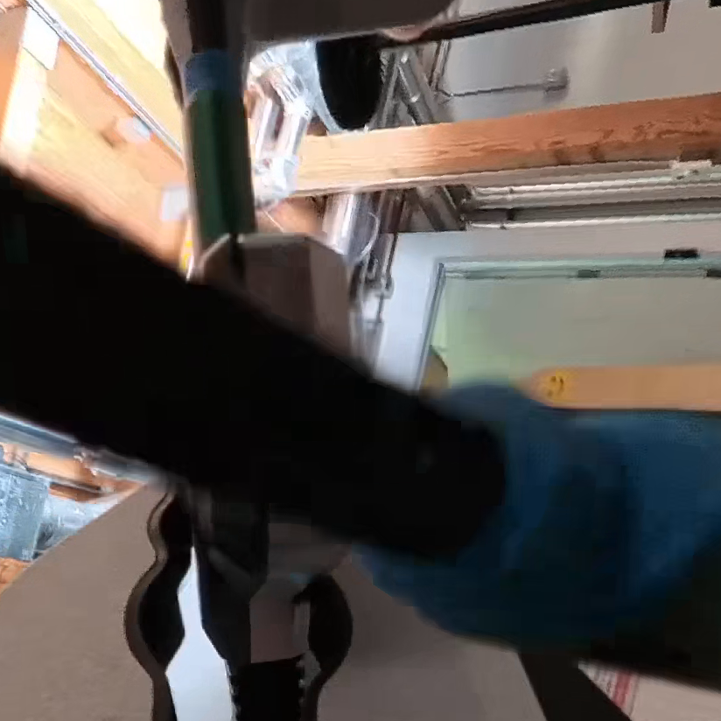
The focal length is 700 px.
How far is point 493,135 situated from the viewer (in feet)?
10.840

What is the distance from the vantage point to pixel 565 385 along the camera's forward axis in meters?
0.540

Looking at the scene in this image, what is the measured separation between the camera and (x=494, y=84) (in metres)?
5.725

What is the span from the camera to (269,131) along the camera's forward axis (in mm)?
3582

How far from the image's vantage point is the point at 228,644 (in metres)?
0.095

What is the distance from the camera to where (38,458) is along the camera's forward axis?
299.2 centimetres

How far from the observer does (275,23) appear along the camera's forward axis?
0.565 ft

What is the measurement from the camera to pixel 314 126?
4022mm

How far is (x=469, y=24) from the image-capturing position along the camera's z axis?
213.8cm
